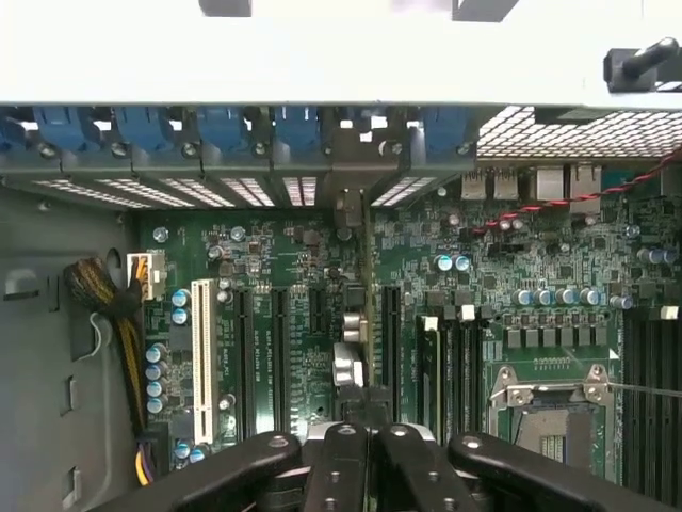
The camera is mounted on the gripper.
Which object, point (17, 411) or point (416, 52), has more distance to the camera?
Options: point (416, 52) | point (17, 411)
point (17, 411)

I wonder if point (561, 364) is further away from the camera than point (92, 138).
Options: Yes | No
Yes

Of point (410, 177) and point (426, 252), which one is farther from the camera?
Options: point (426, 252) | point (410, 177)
point (426, 252)

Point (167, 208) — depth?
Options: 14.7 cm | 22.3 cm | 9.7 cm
22.3 cm

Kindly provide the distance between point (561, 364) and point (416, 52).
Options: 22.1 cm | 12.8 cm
22.1 cm

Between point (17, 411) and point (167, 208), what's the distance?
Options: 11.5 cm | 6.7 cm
11.5 cm

